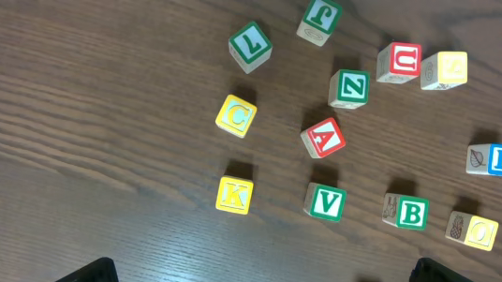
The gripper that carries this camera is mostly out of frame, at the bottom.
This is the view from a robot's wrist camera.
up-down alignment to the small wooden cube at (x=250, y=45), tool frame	5.1 cm up
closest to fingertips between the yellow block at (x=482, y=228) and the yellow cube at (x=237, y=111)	the yellow cube
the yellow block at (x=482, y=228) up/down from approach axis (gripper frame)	11.0 cm down
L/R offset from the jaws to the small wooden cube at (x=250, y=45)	1.0 cm to the left
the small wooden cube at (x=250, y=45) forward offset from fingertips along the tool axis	22.6 cm
